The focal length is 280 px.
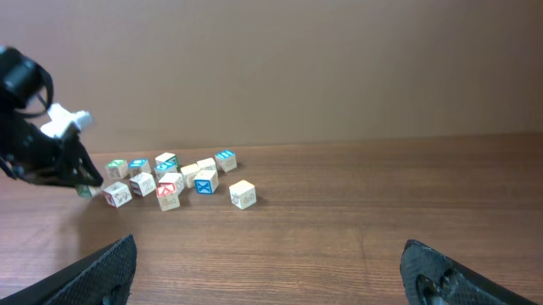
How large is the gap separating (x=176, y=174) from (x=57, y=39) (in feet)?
1.357

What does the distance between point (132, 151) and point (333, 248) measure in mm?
563

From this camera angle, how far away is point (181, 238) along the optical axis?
0.373 m

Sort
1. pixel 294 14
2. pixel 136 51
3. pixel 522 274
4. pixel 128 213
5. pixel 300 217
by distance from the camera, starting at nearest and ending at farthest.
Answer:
pixel 522 274
pixel 300 217
pixel 128 213
pixel 294 14
pixel 136 51

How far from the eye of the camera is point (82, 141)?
0.688 metres

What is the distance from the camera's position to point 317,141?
0.626m

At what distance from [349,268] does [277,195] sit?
0.173m

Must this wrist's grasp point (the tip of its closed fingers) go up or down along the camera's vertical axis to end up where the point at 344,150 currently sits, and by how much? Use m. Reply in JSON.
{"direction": "up", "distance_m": 0.037}

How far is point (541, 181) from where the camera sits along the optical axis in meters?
0.415

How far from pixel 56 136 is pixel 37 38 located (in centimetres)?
33.5

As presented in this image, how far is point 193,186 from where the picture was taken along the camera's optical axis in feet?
1.601

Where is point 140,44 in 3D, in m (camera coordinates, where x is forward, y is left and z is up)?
(0.565, 0.266, 0.221)

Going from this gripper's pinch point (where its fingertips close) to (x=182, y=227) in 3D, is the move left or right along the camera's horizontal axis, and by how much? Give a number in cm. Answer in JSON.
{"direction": "left", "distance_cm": 12.3}

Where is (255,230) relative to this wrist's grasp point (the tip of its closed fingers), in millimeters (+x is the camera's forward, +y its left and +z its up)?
(279, 18, -73)

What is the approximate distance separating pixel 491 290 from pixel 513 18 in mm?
626

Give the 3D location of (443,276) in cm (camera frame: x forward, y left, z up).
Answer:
(7.3, -4.7, -3.3)

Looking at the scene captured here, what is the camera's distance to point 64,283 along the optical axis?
0.207 ft

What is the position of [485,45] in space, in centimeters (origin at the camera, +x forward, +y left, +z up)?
(50.4, -40.1, 19.7)

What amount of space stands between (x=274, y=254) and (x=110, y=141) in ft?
1.813

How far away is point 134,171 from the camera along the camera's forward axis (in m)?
0.532

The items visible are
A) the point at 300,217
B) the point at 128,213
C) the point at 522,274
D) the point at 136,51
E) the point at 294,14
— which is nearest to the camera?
the point at 522,274

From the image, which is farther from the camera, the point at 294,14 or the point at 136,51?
the point at 136,51

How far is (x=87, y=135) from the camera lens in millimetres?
679

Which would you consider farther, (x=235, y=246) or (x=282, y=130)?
(x=282, y=130)

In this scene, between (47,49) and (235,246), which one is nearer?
(235,246)

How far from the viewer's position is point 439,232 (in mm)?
340

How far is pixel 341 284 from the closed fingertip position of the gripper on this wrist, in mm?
232
